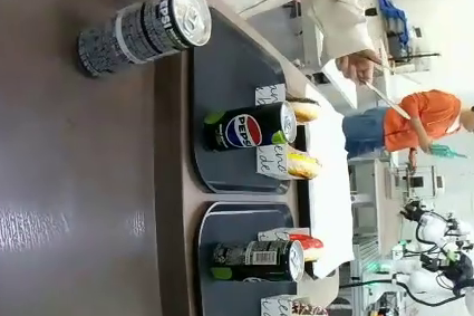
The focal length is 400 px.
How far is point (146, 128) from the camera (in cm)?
40.2
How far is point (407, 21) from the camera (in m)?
3.965
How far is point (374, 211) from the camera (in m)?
2.502
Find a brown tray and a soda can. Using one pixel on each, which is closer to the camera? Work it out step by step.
Brown tray: pixel (48, 294), depth ≈ 27.4 cm
Soda can: pixel (277, 260), depth ≈ 49.0 cm
Compare the depths: 27.4 < 49.0
Answer: brown tray
